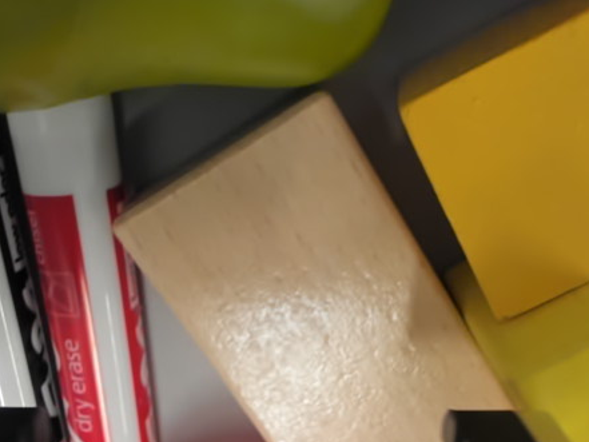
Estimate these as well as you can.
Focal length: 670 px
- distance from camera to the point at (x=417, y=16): 5.1 inches
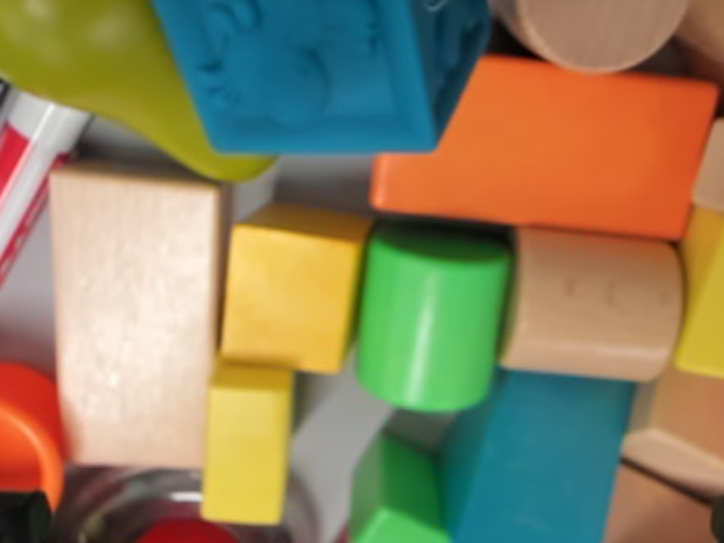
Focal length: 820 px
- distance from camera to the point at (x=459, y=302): 8.8 inches
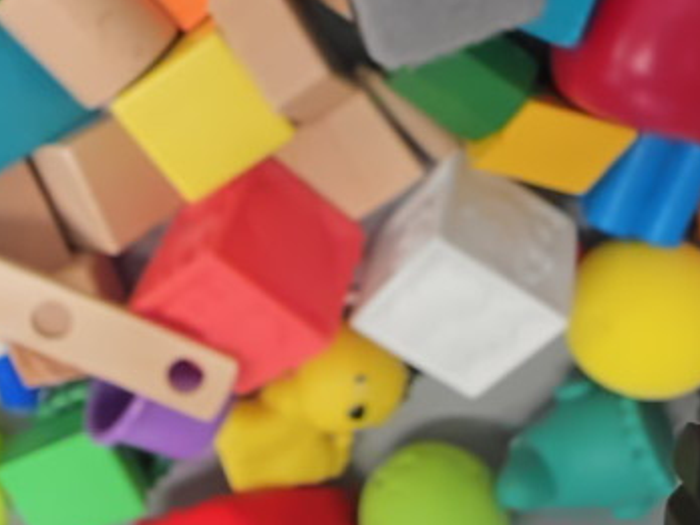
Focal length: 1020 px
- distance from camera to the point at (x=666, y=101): 12.1 inches
